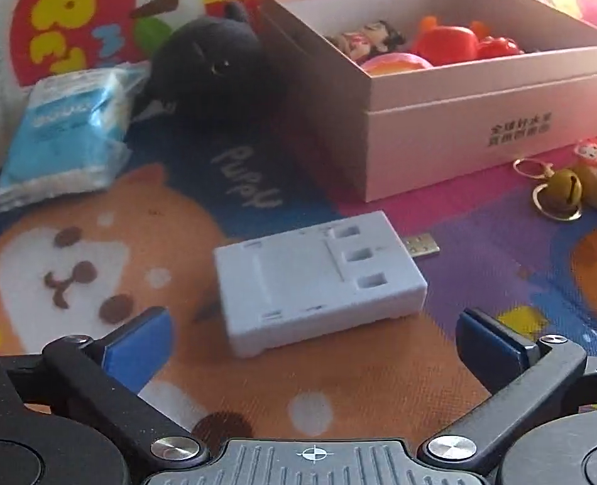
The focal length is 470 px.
Prompt: Does point (185, 181) or point (7, 323) sit farther from the camera?
Response: point (185, 181)

Prompt: what depth is point (476, 101) at
Give it in m. Leave out the unit.
Response: 0.214

Prompt: If you measured from the camera, how much farther would point (487, 94) be than point (518, 401)? Give it in m. Leave out the unit.
Response: 0.139

